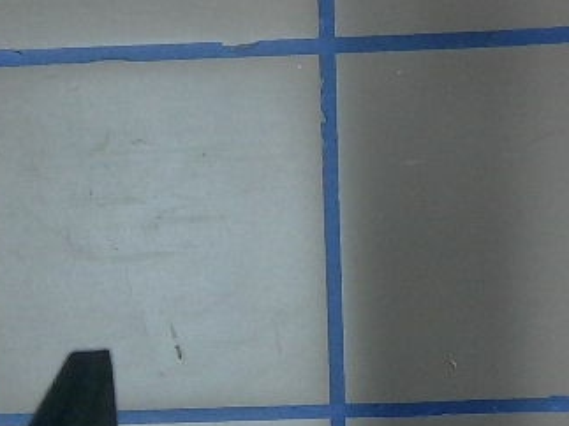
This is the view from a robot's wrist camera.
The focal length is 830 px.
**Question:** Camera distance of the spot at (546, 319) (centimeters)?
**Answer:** Estimated at 52.6 centimeters.

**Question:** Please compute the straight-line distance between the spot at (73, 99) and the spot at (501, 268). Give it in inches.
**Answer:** Looks like 11.3 inches.

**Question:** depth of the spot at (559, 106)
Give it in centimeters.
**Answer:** It's roughly 49.3 centimeters from the lens.

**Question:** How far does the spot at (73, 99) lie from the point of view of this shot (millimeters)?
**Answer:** About 505 millimeters.

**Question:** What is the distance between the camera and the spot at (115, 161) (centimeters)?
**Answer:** Its depth is about 51.3 centimeters.

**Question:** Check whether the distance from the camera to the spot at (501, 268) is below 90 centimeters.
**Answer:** Yes

